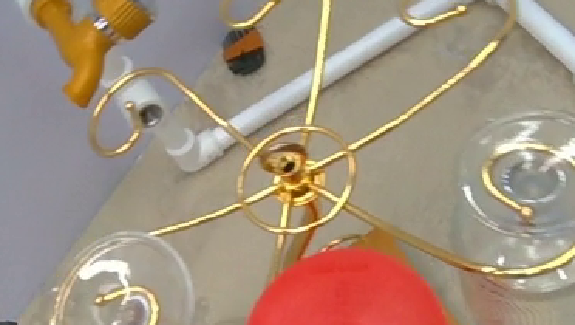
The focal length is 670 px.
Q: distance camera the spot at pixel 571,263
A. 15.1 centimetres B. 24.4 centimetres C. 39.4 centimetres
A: B. 24.4 centimetres
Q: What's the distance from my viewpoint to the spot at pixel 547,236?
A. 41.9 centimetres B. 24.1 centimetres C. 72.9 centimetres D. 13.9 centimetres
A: B. 24.1 centimetres
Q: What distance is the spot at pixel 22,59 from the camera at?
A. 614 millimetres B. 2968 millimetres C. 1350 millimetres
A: A. 614 millimetres
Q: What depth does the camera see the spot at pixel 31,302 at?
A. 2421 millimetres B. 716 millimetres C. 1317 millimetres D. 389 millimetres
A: B. 716 millimetres
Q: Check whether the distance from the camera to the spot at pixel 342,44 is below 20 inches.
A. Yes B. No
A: B. No
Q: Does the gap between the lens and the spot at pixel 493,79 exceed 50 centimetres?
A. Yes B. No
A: A. Yes
